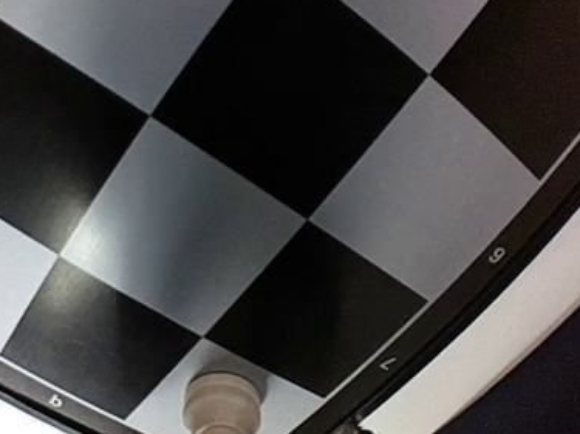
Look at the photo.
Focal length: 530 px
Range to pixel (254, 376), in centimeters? Around 10.6cm
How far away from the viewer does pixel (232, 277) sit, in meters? Around 0.095m
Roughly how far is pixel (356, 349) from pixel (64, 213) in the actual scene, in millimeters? Around 63mm
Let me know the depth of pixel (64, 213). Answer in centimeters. Around 8.5cm
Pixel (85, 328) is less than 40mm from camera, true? No
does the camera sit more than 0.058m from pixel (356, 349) Yes
